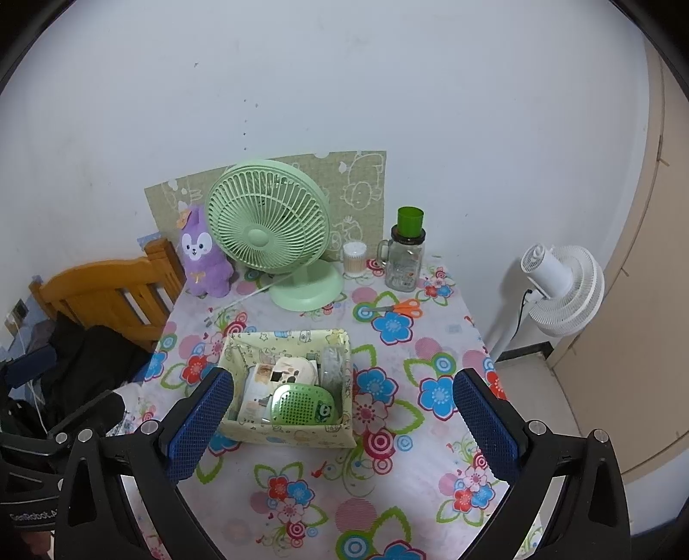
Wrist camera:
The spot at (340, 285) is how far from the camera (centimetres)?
61.3 centimeters.
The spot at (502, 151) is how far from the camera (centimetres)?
50.6 centimeters.
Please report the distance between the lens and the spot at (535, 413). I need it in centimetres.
97.2 centimeters.
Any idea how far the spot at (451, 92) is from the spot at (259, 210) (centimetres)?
48.1 centimeters.
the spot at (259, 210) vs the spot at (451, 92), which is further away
The spot at (451, 92).
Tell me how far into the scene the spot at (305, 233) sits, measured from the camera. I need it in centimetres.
39.6 centimeters.
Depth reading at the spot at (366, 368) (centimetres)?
45.5 centimeters.
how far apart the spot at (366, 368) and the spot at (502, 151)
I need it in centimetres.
61.1 centimeters.
